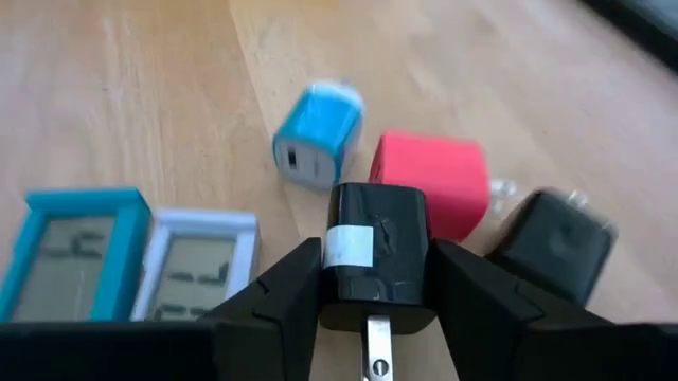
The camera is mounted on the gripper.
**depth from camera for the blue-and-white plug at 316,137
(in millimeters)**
129

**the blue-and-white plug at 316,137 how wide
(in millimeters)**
29

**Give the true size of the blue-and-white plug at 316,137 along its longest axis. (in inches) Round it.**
2

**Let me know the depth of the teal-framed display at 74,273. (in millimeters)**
103

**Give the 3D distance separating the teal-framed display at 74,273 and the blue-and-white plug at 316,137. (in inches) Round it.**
3

